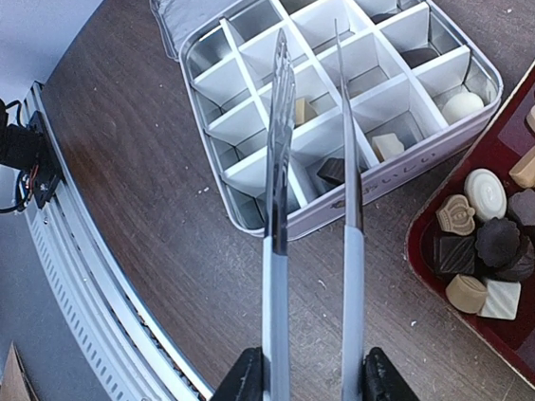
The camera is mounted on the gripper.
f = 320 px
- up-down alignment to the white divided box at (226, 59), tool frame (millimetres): 88 up
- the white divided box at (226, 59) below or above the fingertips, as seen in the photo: above
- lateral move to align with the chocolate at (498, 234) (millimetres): 112 right
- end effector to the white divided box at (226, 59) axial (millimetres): 180
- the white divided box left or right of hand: left
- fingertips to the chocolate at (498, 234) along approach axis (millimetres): 81
